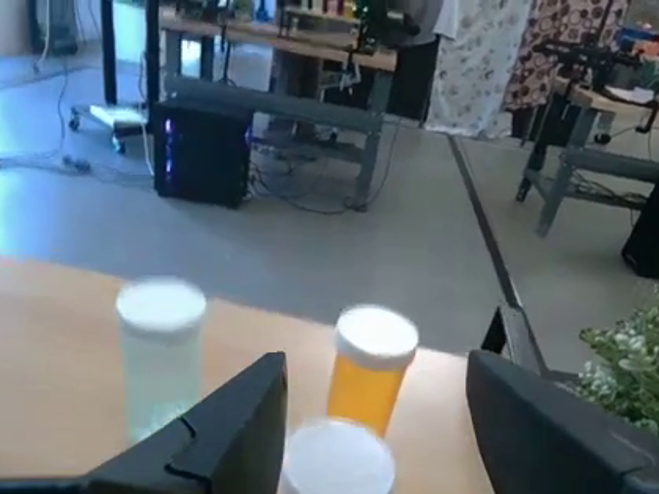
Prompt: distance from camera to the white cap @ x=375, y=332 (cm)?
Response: 16.4

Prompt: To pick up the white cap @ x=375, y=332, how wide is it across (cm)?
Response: 2.6

